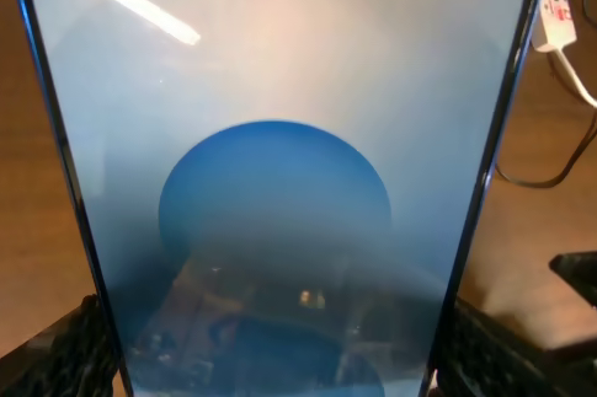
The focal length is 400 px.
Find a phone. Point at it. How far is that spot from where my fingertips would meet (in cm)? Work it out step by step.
Where the fingertips would meet: pixel (274, 317), depth: about 9.5 cm
Phone: pixel (280, 87), depth: about 6.5 cm
Forward = object depth - fingertip depth = 6.5 - 9.5 = -3.0 cm
Right of the fingertips: about 0.1 cm
Down from the fingertips: about -4.8 cm
Total distance = sqrt(forward^2 + right^2 + down^2) = sqrt((-3.0)^2 + 0.1^2 + (-4.8)^2) = 5.7 cm
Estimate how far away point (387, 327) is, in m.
0.09
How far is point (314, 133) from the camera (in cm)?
6.8
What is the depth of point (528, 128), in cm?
57.1
